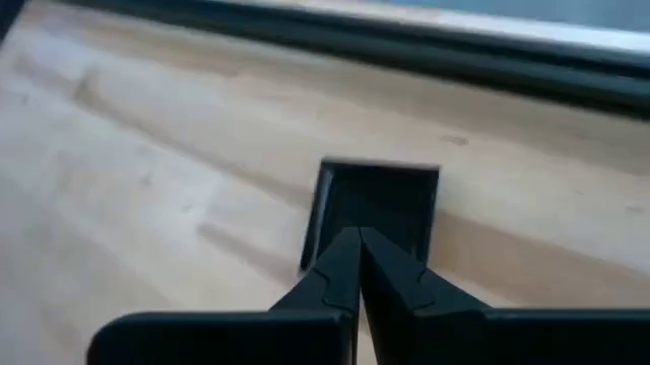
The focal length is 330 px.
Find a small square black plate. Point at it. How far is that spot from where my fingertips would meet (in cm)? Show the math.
Where the fingertips would meet: pixel (362, 239), depth ≈ 10.9 cm
Small square black plate: pixel (378, 198), depth ≈ 17.2 cm
Ahead = object depth − fingertip depth = 17.2 − 10.9 = 6.3 cm
Right of the fingertips ≈ 1.4 cm
Down from the fingertips ≈ -1.1 cm
Straight-line distance = √(ahead² + right² + down²) = √(6.3² + 1.4² + (-1.1)²) = 6.5 cm
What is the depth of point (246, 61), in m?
0.25
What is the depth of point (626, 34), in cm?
15.4
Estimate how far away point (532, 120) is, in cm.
16.5
